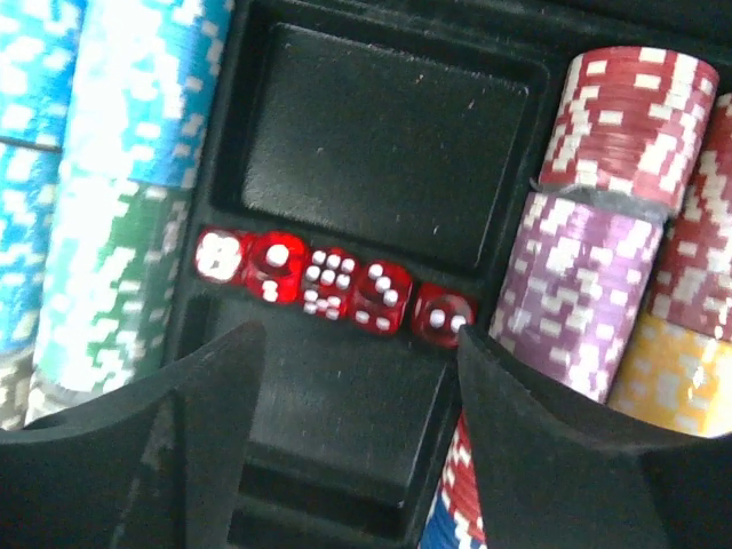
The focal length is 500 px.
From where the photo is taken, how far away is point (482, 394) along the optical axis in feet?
0.378

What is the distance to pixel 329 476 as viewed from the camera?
194 millimetres

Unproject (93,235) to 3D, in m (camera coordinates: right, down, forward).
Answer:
(-0.081, -0.012, 0.149)

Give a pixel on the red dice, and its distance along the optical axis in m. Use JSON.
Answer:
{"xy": [335, 283], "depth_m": 0.165}

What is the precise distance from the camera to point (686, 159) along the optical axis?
0.130m

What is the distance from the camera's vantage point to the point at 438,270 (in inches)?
6.51

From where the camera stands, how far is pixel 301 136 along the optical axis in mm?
176

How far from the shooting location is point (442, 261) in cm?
17.6

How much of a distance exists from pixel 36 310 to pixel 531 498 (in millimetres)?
167

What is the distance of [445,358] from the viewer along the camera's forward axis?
0.567 ft

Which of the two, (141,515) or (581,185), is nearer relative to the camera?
(141,515)

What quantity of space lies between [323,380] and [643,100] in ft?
0.450

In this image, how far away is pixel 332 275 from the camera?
16.3 cm

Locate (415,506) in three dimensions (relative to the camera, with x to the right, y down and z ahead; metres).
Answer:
(0.018, 0.082, 0.176)

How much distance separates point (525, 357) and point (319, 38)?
12.6 centimetres

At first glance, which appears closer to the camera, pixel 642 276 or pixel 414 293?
pixel 642 276

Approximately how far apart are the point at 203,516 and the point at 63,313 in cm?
8.8
